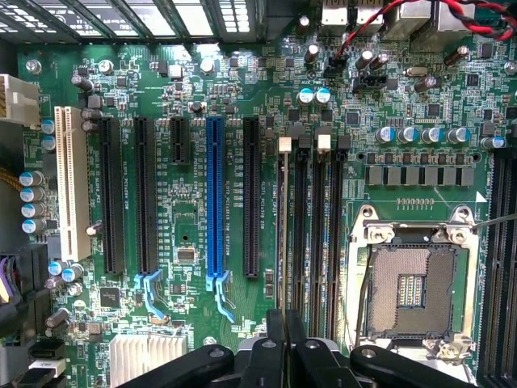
What does the processor socket measure across? Answer: Approximately 5.1 cm
If I'm looking through this camera, how far away is the processor socket? Answer: Approximately 19.0 cm
please estimate depth for the motherboard Answer: Approximately 19.1 cm
